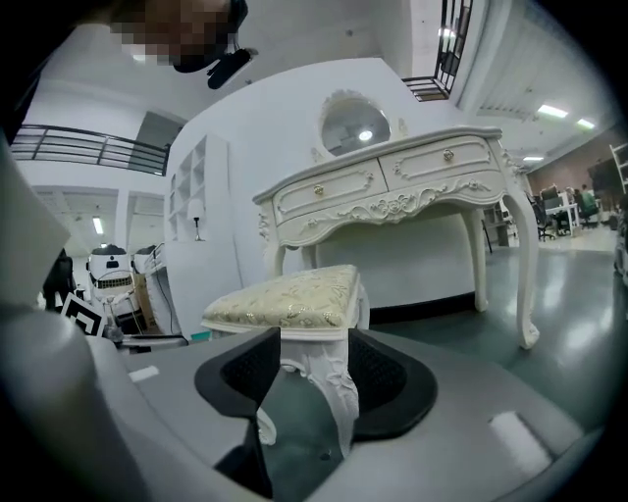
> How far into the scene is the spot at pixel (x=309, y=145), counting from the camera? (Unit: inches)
34.7
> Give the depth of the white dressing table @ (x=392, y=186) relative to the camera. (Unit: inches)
14.9
